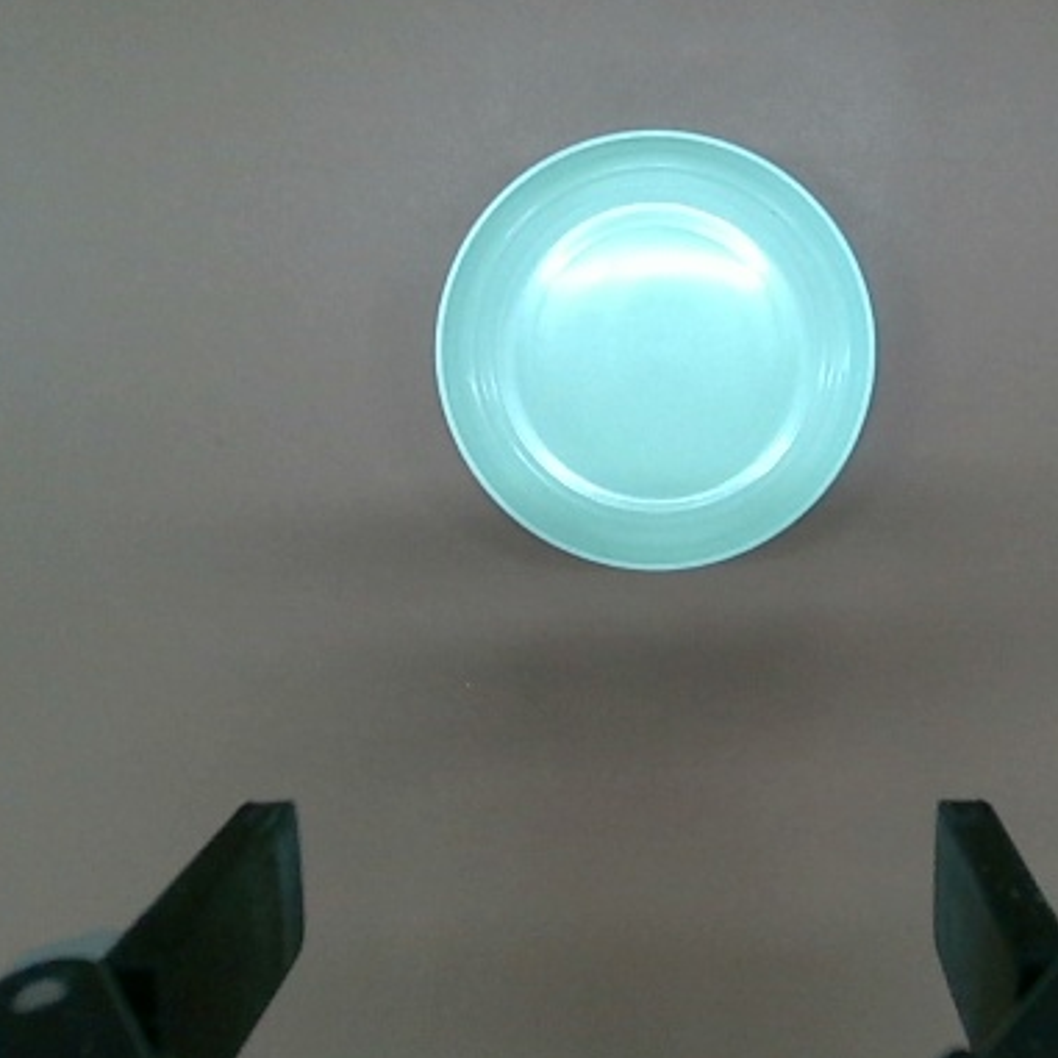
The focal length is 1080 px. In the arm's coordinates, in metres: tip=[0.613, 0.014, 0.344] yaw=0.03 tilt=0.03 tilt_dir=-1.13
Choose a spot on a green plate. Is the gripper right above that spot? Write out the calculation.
Green plate: pixel (659, 354)
Spot straight below the gripper: (659, 466)
Gap right in the image ≈ 0.002 m
Gap up in the image ≈ 0.053 m
Image right, in the arm's axes = (cos(yaw), sin(yaw)) = (cos(0.03), sin(0.03)) = (1.000, 0.030)
Image up, in the arm's axes = (-sin(yaw), cos(yaw)) = (-0.030, 1.000)
Move = gap right × image right + gap up × image up = 0.002 × (1.000, 0.030) + 0.053 × (-0.030, 1.000) = (0.000, 0.053) m
New position = tip + move = (0.613, 0.014) + (0.000, 0.053) = (0.613, 0.067) m
Length of the move = √(0.000² + 0.053²) = 0.053 m
Lined up (within 0.02 m)? 0.053 ≥ 0.02, so no
